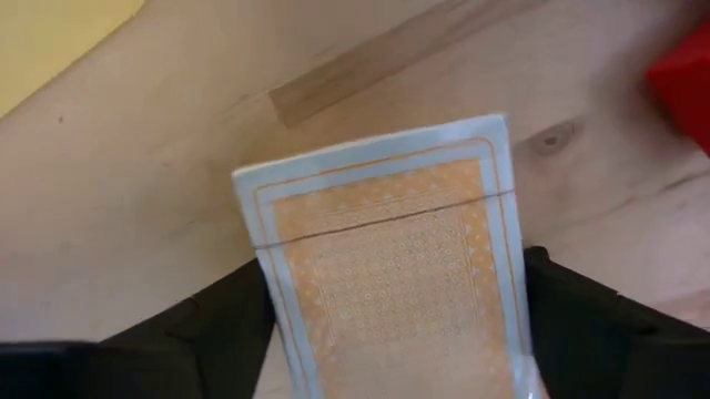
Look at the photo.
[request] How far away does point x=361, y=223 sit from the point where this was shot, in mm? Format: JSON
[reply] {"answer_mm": 86}
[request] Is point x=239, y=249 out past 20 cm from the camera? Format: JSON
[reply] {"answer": false}
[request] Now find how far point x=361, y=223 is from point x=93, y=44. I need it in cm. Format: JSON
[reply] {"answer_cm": 9}
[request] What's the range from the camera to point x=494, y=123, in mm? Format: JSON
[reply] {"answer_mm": 81}
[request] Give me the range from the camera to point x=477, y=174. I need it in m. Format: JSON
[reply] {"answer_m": 0.08}
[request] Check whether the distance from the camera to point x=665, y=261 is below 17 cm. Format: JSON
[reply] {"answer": true}
